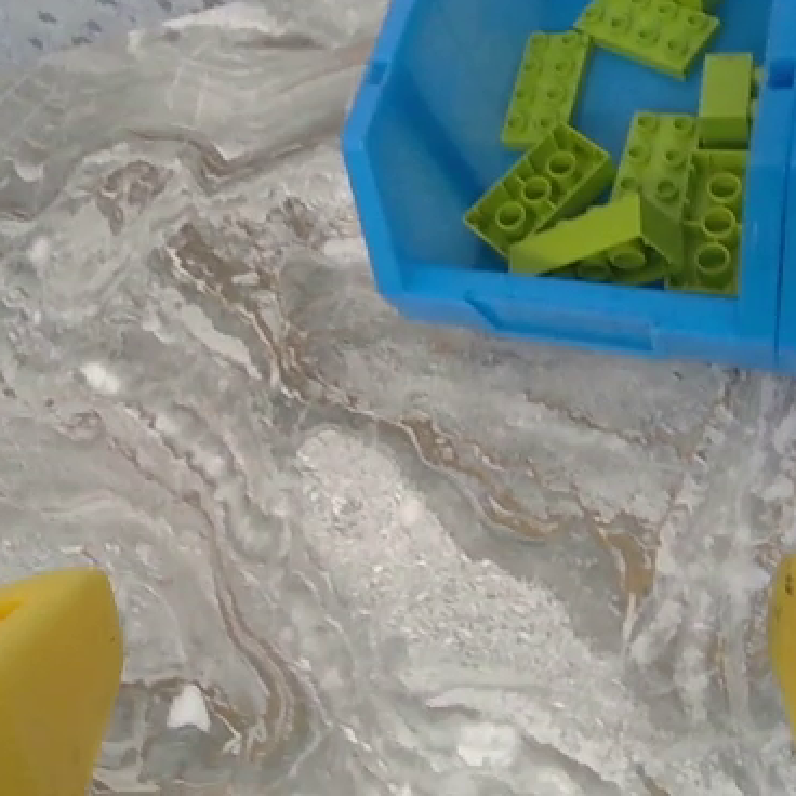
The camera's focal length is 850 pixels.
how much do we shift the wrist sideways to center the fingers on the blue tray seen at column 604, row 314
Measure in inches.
Right 2.4 in
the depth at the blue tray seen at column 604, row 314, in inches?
12.0 in
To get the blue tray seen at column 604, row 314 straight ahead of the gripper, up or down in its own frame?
Down
